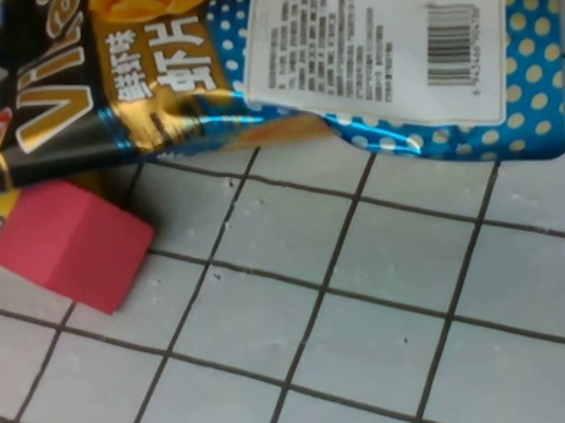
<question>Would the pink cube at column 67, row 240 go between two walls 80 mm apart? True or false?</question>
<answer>True</answer>
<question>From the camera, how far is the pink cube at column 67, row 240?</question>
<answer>Around 294 mm</answer>
